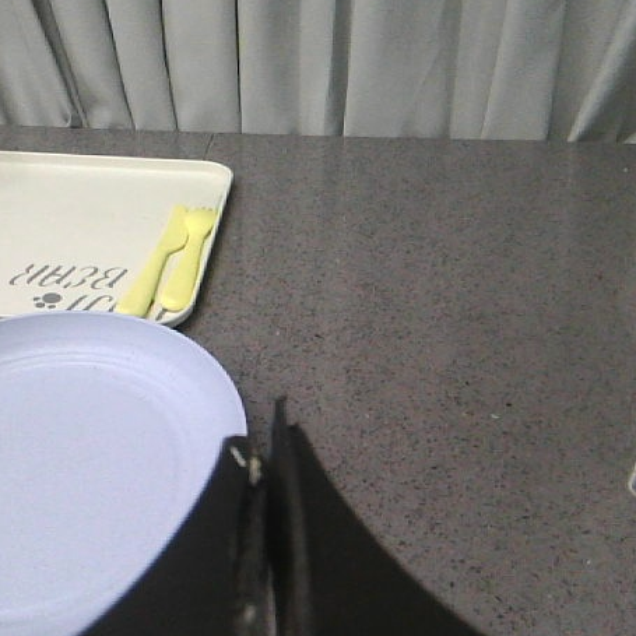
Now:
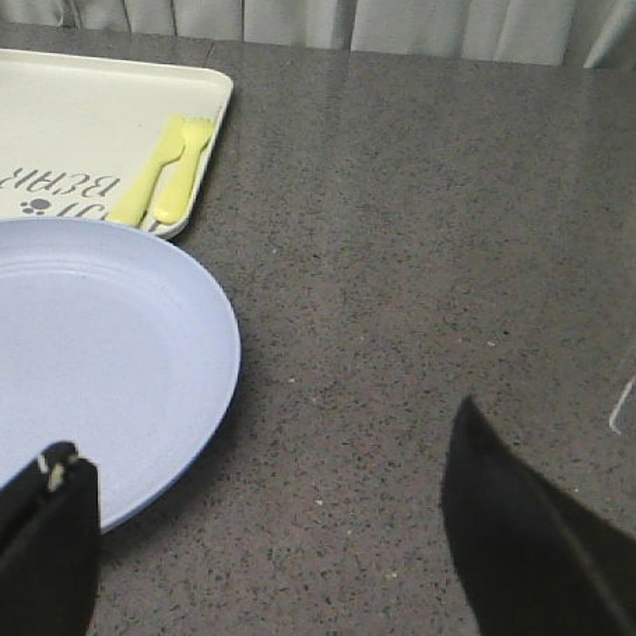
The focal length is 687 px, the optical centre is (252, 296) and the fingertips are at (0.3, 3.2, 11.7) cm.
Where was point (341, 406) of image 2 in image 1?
[350, 485]
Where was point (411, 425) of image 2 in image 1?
[420, 503]
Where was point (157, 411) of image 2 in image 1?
[167, 498]
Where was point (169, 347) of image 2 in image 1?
[178, 433]
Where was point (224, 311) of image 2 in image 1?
[230, 395]
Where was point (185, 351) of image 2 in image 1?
[194, 436]
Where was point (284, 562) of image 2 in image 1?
out of view
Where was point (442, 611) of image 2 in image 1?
out of view
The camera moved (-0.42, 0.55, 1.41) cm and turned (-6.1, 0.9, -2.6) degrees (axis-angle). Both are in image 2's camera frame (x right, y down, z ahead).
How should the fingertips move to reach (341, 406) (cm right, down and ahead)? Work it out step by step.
In image 1: (350, 485)
Lens distortion: small
Corrected for the turn = (350, 485) rotated by (6.1, -0.9, 2.6) degrees = (330, 412)
Parallax in x = 330 - 341 = -11 px
Pixels from centre = 330 - 252 = 78 px
Depth = (focal length * move right - pixels from centre * move ahead) / parallax = (687 * (-0.42) - 78 * 1.41) / (-11) = (-288.54 - 109.98) / (-11) = -398.52 / (-11) = 36.2 cm
Right of the camera = (x - centre x) * depth / focal length = (341 - 252) * 36.2 / 687 = 4.7 cm
Down from the camera = (y - centre y) * depth / focal length = (406 - 296) * 36.2 / 687 = 5.8 cm
Offset = (right, down, depth) - fingertips = (4.7, 5.8, 36.2) - (0.3, 3.2, 11.7) = (4.4, 2.6, 24.5) cm
Between the fingers? no
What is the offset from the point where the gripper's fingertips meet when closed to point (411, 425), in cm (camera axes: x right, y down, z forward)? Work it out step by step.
In image 1: (420, 503)
Lens distortion: small
Corrected for the turn = (420, 503) rotated by (6.1, -0.9, 2.6) degrees = (397, 432)
Parallax in x = 397 - 411 = -14 px
Pixels from centre = 397 - 252 = 145 px
Depth = (focal length * move right - pixels from centre * move ahead) / parallax = (687 * (-0.42) - 145 * 1.41) / (-14) = (-288.54 - 204.45) / (-14) = -492.99 / (-14) = 35.2 cm
Right of the camera = (x - centre x) * depth / focal length = (411 - 252) * 35.2 / 687 = 8.1 cm
Down from the camera = (y - centre y) * depth / focal length = (425 - 296) * 35.2 / 687 = 6.6 cm
Offset = (right, down, depth) - fingertips = (8.1, 6.6, 35.2) - (0.3, 3.2, 11.7) = (7.8, 3.4, 23.5) cm
Between the fingers? no
